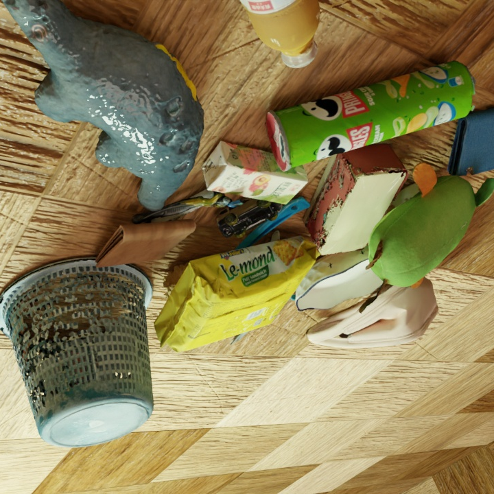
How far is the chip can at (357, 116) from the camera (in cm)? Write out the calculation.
Opposite edges: (270, 143), (474, 83)
Physical span parallel to the image plane ≈ 24.8 cm
Span in pixels = √((474 − 270)² + (143 − 83)²) = 213 px
Focal length ≈ 630 px
Distance = focal length × physical span / span in pixels = 630 × 24.8 / 213 = 73.4 cm
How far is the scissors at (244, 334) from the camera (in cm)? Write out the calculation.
Opposite edges: (230, 343), (295, 296)
Physical span parallel to the image plane ≈ 14.3 cm
Span in pixels = √((295 − 230)² + (343 − 296)²) = 80 px
Distance = focal length × physical span / span in pixels = 630 × 14.3 / 80 = 112.6 cm
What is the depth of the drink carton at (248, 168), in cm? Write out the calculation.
Opposite edges: (204, 162), (305, 185)
Physical span parallel to the image plane ≈ 12.8 cm
Span in pixels = √((305 − 204)² + (185 − 162)²) = 104 px
Distance = focal length × physical span / span in pixels = 630 × 12.8 / 104 = 77.5 cm
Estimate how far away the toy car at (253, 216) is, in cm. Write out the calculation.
Opposite edges: (222, 234), (281, 204)
Physical span parallel to the image plane ≈ 9.0 cm
Span in pixels = √((281 − 222)² + (234 − 204)²) = 66 px
Distance = focal length × physical span / span in pixels = 630 × 9.0 / 66 = 85.9 cm
